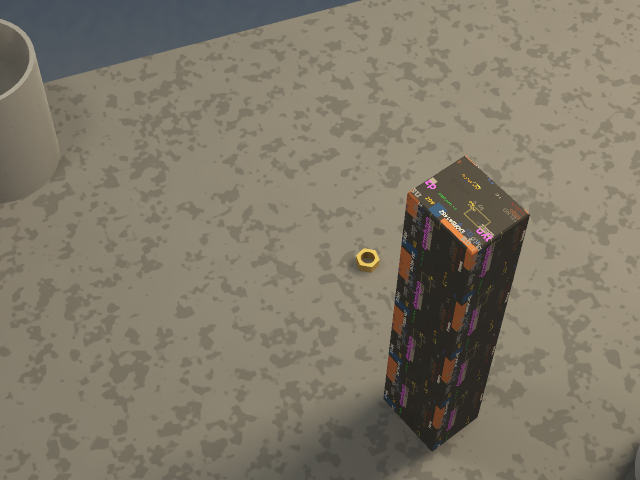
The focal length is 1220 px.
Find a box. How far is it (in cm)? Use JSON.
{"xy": [450, 298], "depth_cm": 56.8}
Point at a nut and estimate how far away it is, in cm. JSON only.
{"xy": [370, 255], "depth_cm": 76.4}
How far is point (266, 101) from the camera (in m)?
0.840
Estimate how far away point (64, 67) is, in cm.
210.0
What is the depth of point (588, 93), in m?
0.848
